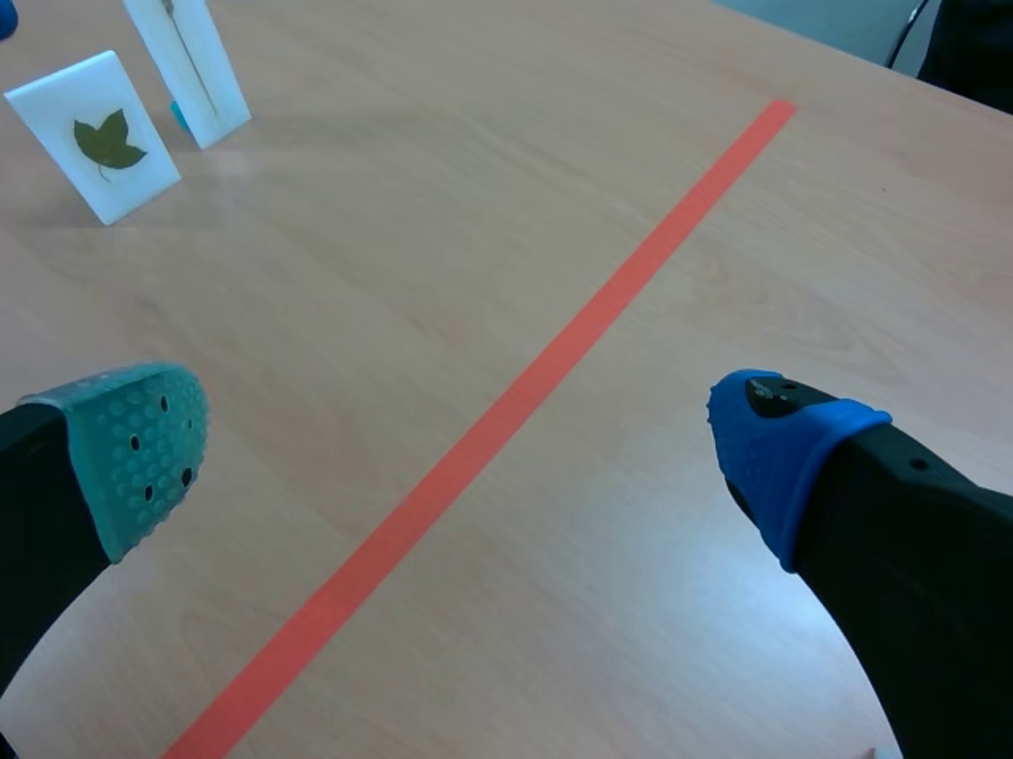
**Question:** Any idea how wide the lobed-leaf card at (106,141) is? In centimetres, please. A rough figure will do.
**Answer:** 6 cm

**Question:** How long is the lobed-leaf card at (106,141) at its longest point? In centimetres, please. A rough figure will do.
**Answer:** 9 cm

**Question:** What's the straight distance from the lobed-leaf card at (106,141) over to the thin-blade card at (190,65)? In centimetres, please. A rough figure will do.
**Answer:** 8 cm

